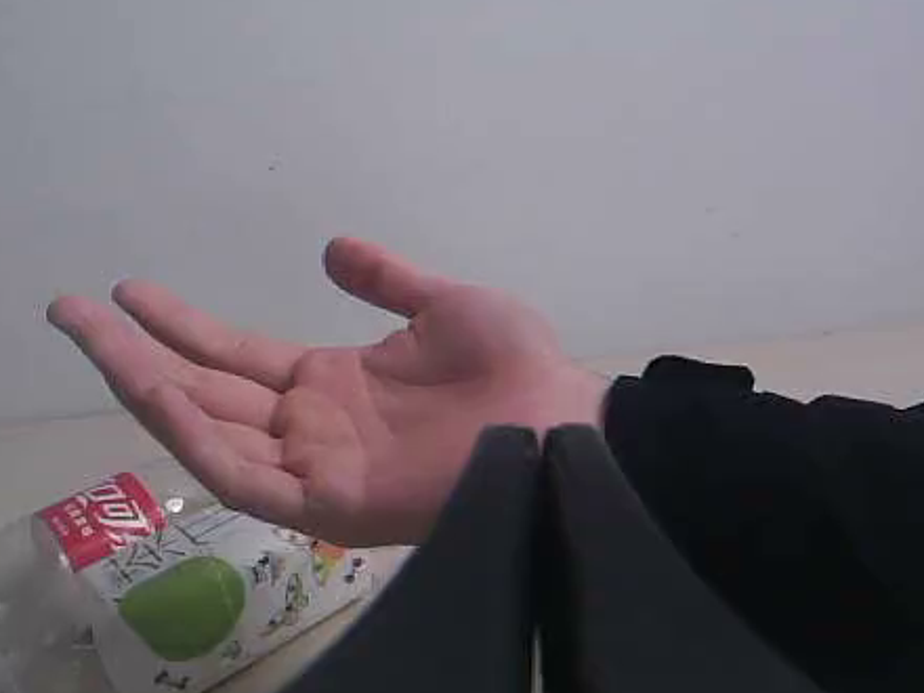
I'm trying to aim at the label located at (97, 521) — tell me the sideways and up/down shift. Left 203 millimeters, then down 232 millimeters
Measure how far the bottle is from the gripper's fingertips. Roughly 365 millimeters
How much more forward travel do the fingers need to be level with the label located at (97, 521)? Roughly 309 millimeters
